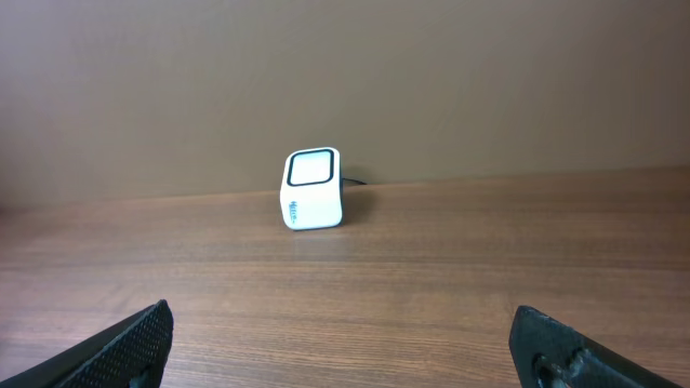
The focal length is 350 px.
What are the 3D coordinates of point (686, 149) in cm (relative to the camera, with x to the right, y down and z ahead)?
(50.7, -6.6, 52.1)

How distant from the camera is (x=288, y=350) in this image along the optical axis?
1.067ft

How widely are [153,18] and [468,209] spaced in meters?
0.595

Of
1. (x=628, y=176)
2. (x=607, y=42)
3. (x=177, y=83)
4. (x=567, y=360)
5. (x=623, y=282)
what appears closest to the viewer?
(x=567, y=360)

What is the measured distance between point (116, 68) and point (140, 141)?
0.139 m

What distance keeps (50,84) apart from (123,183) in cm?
22.7

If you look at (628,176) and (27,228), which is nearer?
(628,176)

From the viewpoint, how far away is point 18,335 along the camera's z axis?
1.323 ft

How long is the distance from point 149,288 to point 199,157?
0.309 m

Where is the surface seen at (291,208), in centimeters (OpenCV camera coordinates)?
(-7.8, 2.1, 51.2)

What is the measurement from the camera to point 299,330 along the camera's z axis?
346mm

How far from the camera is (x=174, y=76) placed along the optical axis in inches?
24.34

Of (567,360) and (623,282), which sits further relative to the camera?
(623,282)

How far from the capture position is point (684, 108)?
19.59 inches

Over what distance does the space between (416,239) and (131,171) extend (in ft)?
2.036

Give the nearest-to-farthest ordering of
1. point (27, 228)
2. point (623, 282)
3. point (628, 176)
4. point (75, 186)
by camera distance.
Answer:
point (623, 282)
point (628, 176)
point (27, 228)
point (75, 186)

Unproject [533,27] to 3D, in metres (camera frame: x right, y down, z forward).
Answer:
(0.262, -0.231, 0.485)

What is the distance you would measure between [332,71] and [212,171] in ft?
1.036

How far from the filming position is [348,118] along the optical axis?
59.5 cm

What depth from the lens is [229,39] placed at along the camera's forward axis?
57.0 centimetres

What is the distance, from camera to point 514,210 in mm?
489

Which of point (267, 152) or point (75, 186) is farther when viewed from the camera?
point (75, 186)

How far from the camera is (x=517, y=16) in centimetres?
48.3
